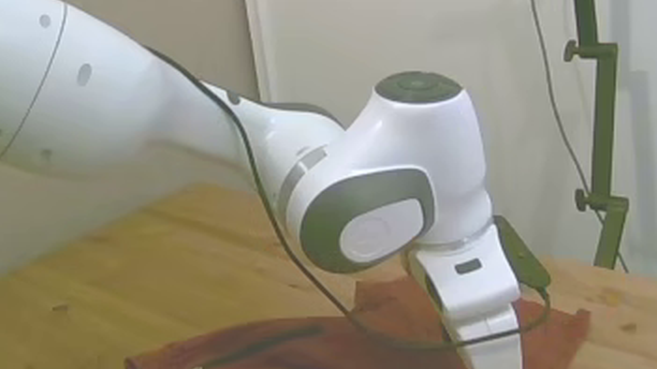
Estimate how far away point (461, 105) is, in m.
0.57
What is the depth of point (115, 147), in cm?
45.2
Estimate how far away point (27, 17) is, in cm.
42.3
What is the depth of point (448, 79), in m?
0.58
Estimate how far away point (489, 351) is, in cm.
58.3
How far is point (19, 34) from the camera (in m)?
0.42
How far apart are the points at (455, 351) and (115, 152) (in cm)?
45.5
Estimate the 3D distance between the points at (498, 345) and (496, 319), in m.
0.02
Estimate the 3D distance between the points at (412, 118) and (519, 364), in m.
0.22
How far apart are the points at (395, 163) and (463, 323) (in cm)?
14.4
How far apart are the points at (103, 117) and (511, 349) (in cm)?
37.1
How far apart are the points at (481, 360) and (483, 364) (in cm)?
0.4
